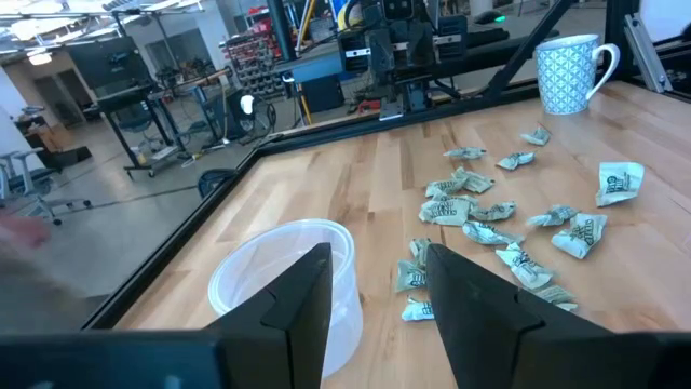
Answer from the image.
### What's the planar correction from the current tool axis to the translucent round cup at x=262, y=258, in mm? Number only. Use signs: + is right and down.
[-71, 69]

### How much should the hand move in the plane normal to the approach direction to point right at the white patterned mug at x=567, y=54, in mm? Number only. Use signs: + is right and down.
[252, -75]

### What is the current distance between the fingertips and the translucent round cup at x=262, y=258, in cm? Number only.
15.5

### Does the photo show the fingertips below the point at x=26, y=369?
no

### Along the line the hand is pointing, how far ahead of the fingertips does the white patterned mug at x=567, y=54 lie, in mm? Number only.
356

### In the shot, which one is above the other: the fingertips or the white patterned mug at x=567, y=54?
the white patterned mug at x=567, y=54

